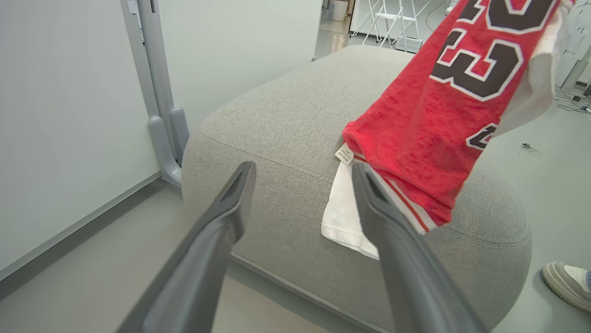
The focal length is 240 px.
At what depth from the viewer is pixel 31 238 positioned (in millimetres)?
446

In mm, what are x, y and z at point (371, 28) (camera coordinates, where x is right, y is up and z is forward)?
(931, 1685, 2953)

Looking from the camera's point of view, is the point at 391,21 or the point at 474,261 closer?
the point at 474,261

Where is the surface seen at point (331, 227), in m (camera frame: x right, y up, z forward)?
(0.047, -0.079, 0.309)

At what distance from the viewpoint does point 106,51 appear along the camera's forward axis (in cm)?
46.6

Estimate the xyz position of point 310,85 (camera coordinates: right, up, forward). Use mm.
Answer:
(32, 176, 530)

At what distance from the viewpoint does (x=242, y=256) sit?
1.401 ft

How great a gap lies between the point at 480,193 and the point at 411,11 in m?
3.363

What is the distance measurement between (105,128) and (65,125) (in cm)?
7.4

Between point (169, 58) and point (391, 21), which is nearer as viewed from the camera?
point (169, 58)

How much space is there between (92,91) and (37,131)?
0.120 meters

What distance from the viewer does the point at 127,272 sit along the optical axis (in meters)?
0.483

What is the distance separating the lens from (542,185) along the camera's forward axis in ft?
3.001

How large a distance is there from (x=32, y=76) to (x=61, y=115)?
78mm

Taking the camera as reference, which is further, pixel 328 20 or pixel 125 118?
pixel 328 20

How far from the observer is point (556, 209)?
2.615ft

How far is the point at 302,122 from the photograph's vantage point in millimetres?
412

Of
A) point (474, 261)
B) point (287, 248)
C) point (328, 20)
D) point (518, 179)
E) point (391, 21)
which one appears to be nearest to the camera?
point (474, 261)

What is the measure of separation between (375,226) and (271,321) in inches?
17.69

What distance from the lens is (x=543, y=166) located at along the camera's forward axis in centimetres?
105.4

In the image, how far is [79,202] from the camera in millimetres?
509

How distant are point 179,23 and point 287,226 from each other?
0.567m

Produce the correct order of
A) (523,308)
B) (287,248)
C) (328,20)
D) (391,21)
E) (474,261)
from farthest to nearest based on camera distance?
(328,20)
(391,21)
(523,308)
(287,248)
(474,261)
